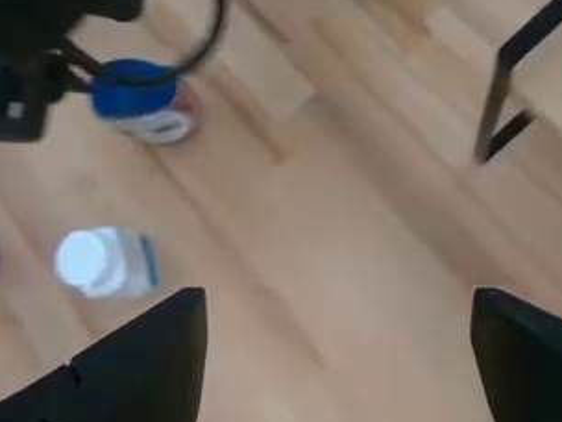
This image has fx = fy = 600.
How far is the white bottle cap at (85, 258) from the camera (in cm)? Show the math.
Physical size ≈ 3.9 cm
Endpoints: (72, 286), (97, 235)
Size in pixels = sqrt((97 - 72)^2 + (286 - 235)^2) = 57 px
Depth = focal length * physical size / size in pixels = 600 * 3.9 / 57 = 41.1 cm
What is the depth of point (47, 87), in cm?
31.8
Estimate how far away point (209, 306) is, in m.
0.48
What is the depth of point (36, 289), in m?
0.52
